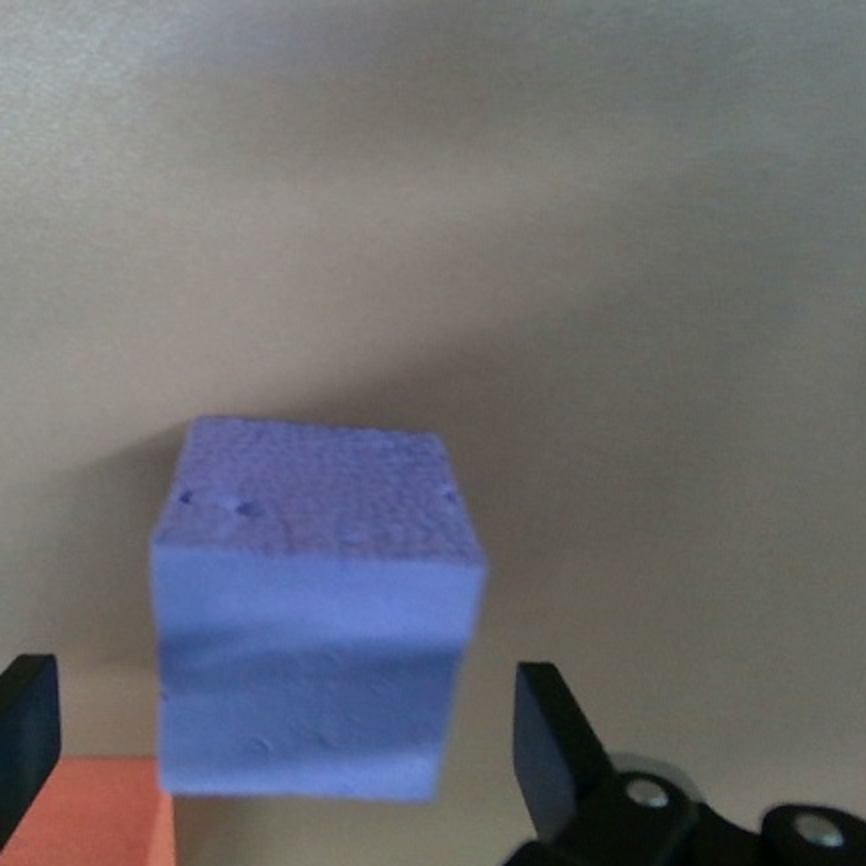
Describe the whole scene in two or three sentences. A blue-purple foam-like block sits on a plain greyish-beige surface, with part of an orange-red object visible at the bottom left. Black gripper fingers reach in from the lower left and lower right edges. Soft shadows fall across the surface around the block.
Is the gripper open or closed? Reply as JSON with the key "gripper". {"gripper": "open"}
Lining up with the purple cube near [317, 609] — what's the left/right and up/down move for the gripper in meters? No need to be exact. right by 0.01 / up by 0.03
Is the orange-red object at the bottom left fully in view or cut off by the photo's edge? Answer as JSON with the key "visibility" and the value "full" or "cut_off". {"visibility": "cut_off"}
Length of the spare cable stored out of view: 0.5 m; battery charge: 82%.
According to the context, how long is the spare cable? It is 0.5 m long.
